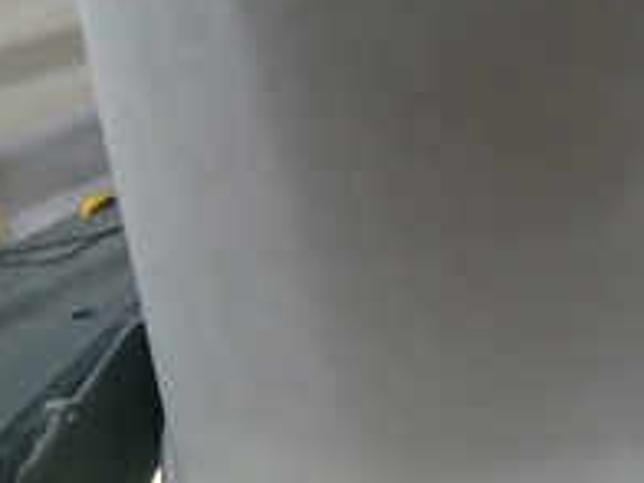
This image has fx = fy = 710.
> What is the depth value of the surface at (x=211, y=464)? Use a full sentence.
The camera is separated from the surface at (x=211, y=464) by 0.070 m.
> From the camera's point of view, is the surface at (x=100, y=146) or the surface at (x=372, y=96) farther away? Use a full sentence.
Between the surface at (x=372, y=96) and the surface at (x=100, y=146), the more distant from the lens is the surface at (x=100, y=146).
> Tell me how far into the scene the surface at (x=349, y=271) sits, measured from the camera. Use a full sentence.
From the viewpoint of this photo, the surface at (x=349, y=271) is 0.049 m away.
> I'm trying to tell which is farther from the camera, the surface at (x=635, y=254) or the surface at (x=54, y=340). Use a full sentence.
Checking the surface at (x=635, y=254) against the surface at (x=54, y=340), the farther from the camera turns out to be the surface at (x=54, y=340).
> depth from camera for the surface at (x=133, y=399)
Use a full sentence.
From the lens, the surface at (x=133, y=399) is about 0.083 m away.
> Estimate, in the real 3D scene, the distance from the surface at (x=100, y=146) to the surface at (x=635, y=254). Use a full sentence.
Taking depth into account, the surface at (x=100, y=146) and the surface at (x=635, y=254) are 1.970 m apart.
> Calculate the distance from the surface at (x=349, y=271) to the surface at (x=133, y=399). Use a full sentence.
The real-world distance between the surface at (x=349, y=271) and the surface at (x=133, y=399) is approximately 0.045 m.
